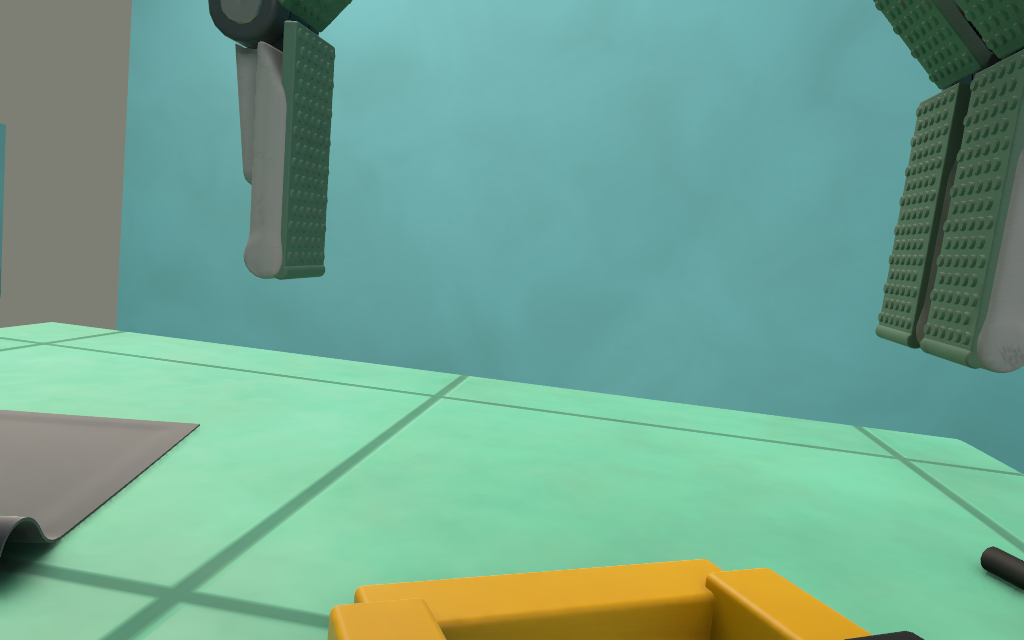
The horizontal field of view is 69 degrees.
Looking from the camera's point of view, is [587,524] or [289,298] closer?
[587,524]

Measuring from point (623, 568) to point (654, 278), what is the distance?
190.6 centimetres

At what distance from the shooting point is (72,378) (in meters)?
0.451

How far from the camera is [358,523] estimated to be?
0.274 m

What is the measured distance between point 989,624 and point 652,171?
1.884 meters

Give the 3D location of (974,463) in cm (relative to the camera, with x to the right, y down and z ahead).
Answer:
(29.5, 9.1, 47.2)

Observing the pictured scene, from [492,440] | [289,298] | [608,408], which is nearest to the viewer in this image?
[492,440]

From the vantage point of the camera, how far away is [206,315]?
227.9cm

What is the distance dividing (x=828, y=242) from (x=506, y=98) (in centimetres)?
96.6

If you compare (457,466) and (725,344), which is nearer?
(457,466)

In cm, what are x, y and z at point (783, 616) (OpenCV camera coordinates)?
(6.6, 7.2, 17.9)

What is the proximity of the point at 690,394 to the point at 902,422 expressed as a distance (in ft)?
1.851

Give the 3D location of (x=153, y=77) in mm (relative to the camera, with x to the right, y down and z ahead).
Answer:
(-1084, -733, 2238)

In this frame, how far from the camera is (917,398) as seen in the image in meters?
1.991

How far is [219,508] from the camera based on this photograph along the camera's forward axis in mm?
275

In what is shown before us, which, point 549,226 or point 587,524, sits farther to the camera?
point 549,226

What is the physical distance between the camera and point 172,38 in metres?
2.218

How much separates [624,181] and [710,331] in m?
0.481

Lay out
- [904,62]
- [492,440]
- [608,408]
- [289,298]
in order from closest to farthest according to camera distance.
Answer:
[492,440], [608,408], [904,62], [289,298]

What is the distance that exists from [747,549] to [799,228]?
1873 mm

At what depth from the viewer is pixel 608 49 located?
2033mm

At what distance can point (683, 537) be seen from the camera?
29.4 centimetres

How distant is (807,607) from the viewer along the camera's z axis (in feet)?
0.607
